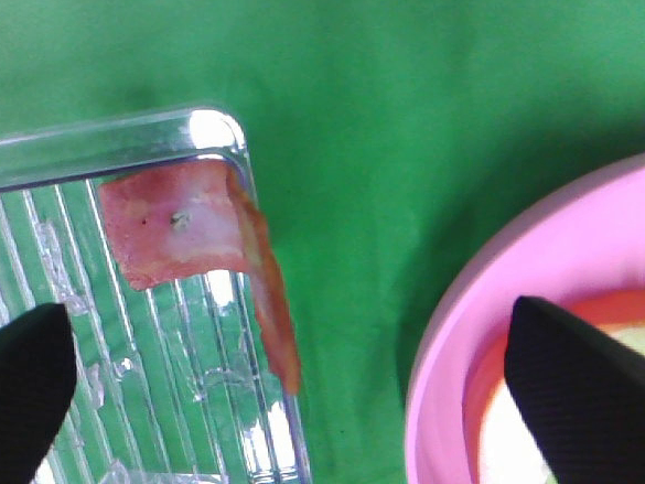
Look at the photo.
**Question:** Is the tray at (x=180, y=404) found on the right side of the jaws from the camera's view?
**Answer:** no

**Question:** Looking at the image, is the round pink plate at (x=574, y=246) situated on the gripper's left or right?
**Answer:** Easy: right.

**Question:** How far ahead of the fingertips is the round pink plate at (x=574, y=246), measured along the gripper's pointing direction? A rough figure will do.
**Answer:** 7 cm more.

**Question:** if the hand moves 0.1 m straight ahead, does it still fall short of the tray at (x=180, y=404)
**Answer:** no

